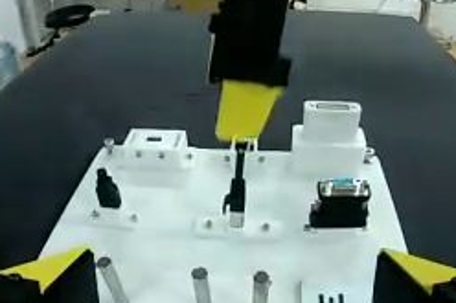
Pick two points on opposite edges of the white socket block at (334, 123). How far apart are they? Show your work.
Physical size ~ 4.4 cm
Edges: (304, 123), (359, 123)
Apparent size = 359 - 304 = 55 px
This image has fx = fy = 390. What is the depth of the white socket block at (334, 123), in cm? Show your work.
Distance from the camera = focal length * physical size / apparent size = 390 * 4.4 / 55 = 31.2 cm
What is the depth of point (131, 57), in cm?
57.2
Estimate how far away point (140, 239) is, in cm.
25.4
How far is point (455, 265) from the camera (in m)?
0.223
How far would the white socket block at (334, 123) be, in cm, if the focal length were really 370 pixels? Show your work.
Distance from the camera = focal length * physical size / apparent size = 370 * 4.4 / 55 = 29.6 cm
